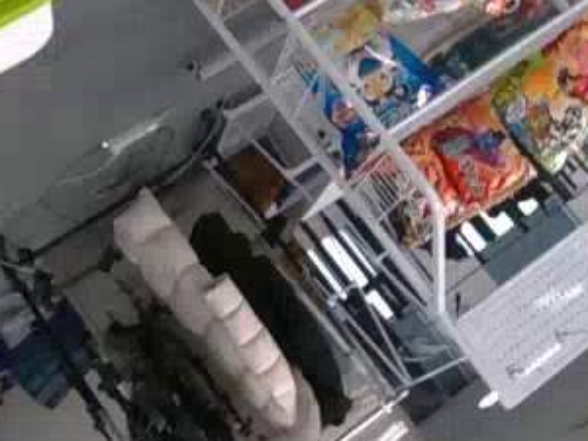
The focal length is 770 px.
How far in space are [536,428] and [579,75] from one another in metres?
5.151

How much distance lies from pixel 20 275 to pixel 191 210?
96.9 cm

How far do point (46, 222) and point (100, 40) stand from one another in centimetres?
113.0

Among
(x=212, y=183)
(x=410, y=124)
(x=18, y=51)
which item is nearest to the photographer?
(x=18, y=51)

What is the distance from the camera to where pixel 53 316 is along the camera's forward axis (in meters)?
3.744

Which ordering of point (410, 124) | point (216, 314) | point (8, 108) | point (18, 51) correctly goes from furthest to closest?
point (216, 314), point (8, 108), point (410, 124), point (18, 51)

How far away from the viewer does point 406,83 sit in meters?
1.600

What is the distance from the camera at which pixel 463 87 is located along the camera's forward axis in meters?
1.428

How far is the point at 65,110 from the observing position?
270.8cm

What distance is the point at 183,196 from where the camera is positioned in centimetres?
398.5

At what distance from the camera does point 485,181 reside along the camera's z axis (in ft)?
5.318

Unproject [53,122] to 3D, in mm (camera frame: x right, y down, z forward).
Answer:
(-872, -358, 2717)

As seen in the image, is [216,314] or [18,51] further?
[216,314]

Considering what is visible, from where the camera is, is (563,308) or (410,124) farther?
(563,308)

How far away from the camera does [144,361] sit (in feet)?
9.878

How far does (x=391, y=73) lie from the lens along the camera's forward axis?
5.200 ft

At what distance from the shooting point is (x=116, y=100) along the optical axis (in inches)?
114.52

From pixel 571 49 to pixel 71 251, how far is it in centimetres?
262.8

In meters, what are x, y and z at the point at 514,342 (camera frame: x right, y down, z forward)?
(0.423, 0.239, 1.578)

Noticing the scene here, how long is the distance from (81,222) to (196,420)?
1.106m

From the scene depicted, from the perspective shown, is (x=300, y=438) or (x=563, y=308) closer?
(x=563, y=308)

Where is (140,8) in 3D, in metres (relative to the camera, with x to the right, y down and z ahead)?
(-0.511, -0.702, 2.520)

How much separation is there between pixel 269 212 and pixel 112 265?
83.0 cm
